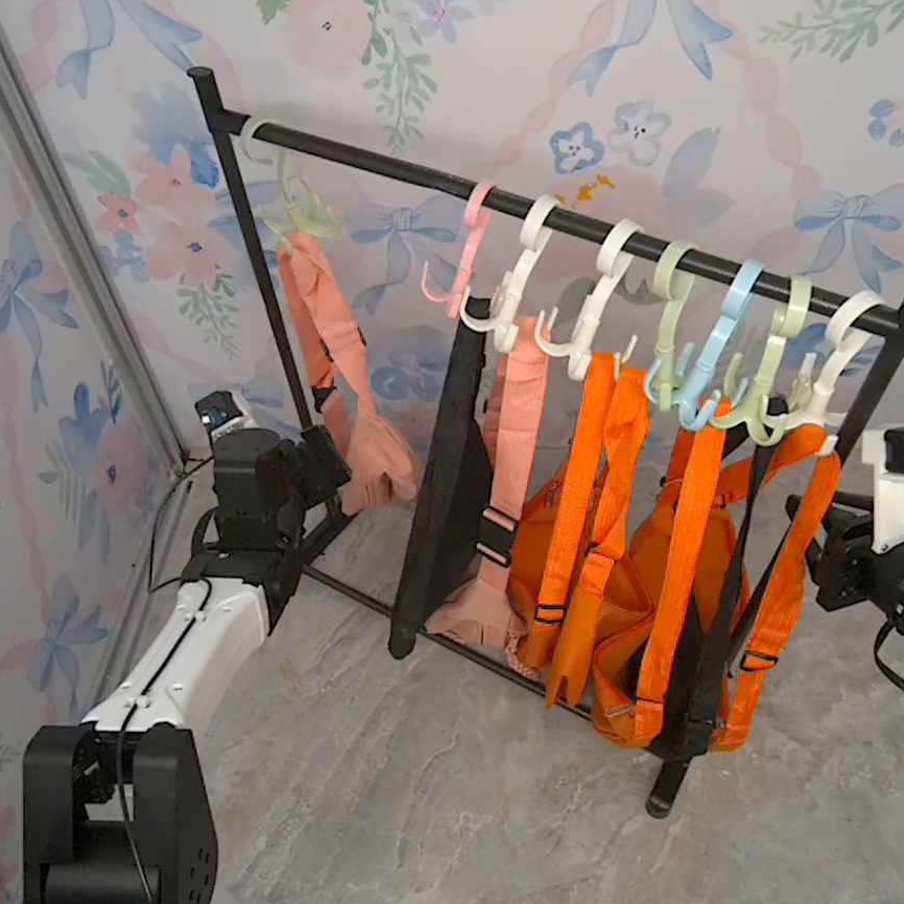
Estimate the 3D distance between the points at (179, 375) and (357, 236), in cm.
36.3
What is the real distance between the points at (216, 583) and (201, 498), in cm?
63.0
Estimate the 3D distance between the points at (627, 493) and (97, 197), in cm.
75.5
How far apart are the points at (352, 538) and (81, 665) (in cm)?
38.4
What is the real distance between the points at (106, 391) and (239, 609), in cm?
65.4
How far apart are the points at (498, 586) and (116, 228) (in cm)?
65.8
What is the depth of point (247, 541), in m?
0.686
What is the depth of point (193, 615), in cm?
57.3
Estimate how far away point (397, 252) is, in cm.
102.2
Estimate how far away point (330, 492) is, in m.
0.805
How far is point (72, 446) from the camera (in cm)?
99.7
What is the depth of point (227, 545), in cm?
68.8
